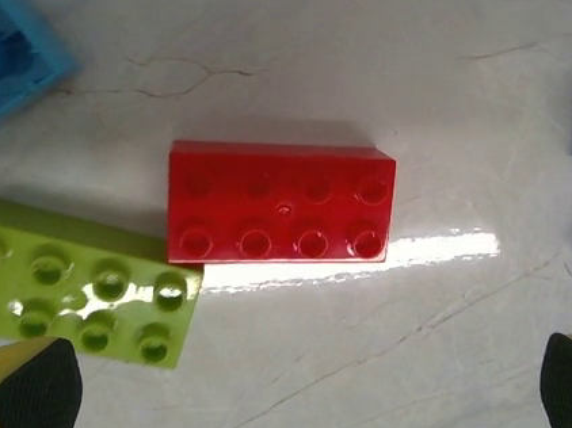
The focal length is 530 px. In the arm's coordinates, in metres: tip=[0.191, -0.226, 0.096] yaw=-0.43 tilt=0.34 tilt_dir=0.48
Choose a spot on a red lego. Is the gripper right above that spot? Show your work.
Red lego: at (248, 202)
Going straight down, the gripper lands at: (263, 252)
Offset right in the picture ~ -0.004 m
Offset up in the picture ~ 0.014 m
Picture right, in the arm's axes = (cos(yaw), sin(yaw)) = (cos(-0.43), sin(-0.43)) = (0.909, -0.417)
Picture up, in the arm's axes = (-sin(yaw), cos(yaw)) = (0.417, 0.909)
Move = offset right * picture right + offset up * picture up = -0.004 * (0.909, -0.417) + 0.014 * (0.417, 0.909) = (0.002, 0.014) m
Goal = tip + move = (0.191, -0.226) + (0.002, 0.014) = (0.193, -0.212) m
Distance to move = sqrt(0.002**2 + 0.014**2) = 0.014 m
Lined up (within 0.02 m)? 0.014 < 0.02, so yes
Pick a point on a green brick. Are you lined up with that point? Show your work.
Green brick: at (37, 272)
Going straight down, the gripper lands at: (263, 252)
Offset right in the picture ~ -0.060 m
Offset up in the picture ~ -0.002 m
Picture right, in the arm's axes = (cos(yaw), sin(yaw)) = (cos(-0.43), sin(-0.43)) = (0.909, -0.417)
Picture up, in the arm's axes = (-sin(yaw), cos(yaw)) = (0.417, 0.909)
Move = offset right * picture right + offset up * picture up = -0.060 * (0.909, -0.417) + (-0.002) * (0.417, 0.909) = (-0.055, 0.023) m
Goal = tip + move = (0.191, -0.226) + (-0.055, 0.023) = (0.136, -0.203) m
Distance to move = sqrt((-0.055)**2 + 0.023**2) = 0.060 m
Lined up (within 0.02 m)? 0.060 >= 0.02, so no
